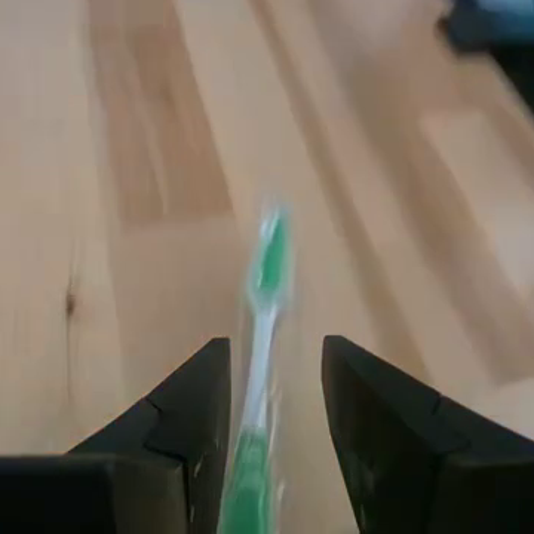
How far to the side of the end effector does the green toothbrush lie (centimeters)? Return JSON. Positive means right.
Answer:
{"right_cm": -0.8}
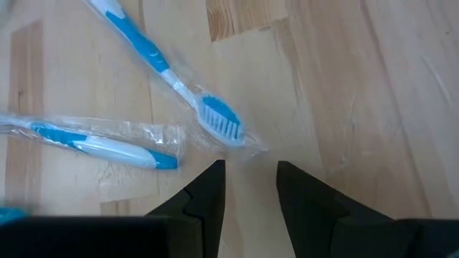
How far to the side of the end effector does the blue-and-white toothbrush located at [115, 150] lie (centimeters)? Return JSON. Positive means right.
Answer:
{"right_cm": -7.7}
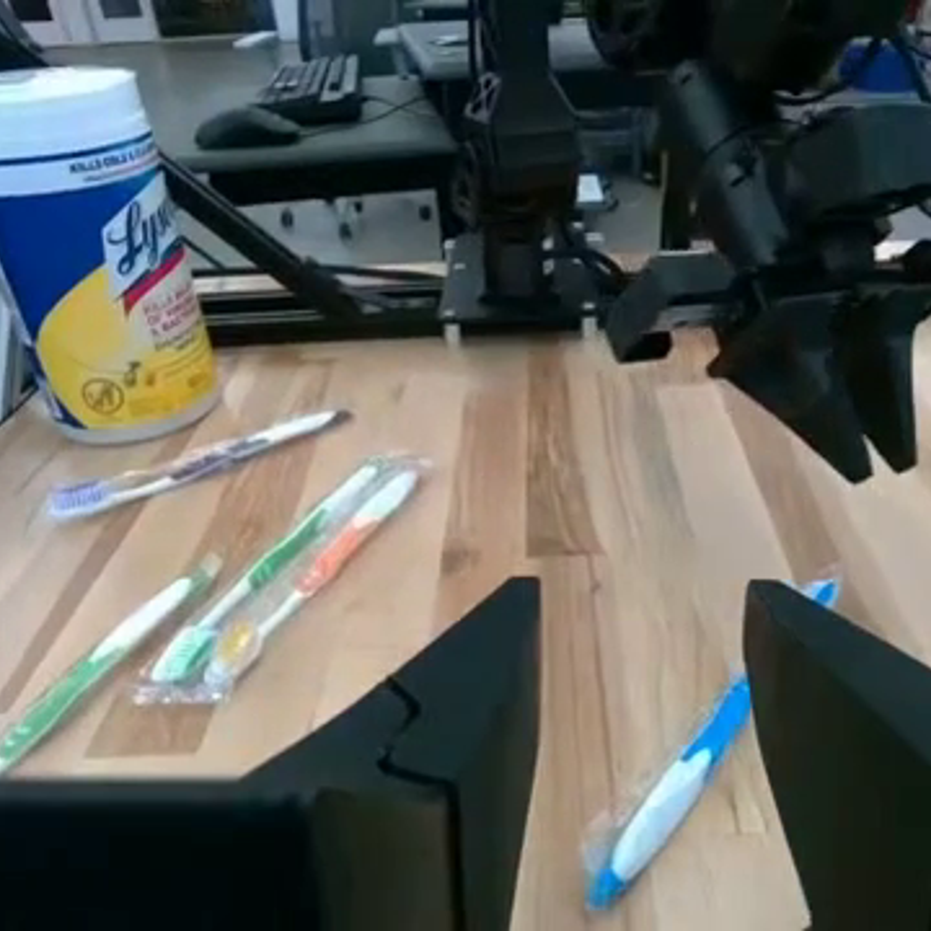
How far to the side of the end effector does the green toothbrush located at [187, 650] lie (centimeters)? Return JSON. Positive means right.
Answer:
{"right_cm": -17.7}
